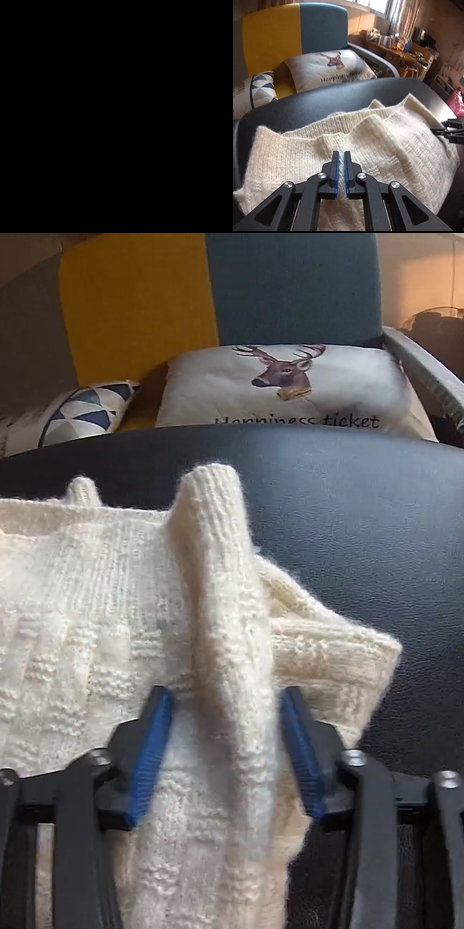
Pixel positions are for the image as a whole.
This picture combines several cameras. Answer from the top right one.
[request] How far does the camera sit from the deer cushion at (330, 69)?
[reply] 554 millimetres
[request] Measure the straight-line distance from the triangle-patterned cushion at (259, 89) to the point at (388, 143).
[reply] 540 millimetres
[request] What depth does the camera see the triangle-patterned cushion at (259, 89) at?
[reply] 368 millimetres
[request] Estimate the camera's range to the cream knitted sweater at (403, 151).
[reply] 132 millimetres
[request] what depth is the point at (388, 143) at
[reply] 139 millimetres
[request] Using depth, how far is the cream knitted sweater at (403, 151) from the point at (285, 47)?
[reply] 758 millimetres
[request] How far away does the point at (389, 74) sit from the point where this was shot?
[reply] 591 millimetres
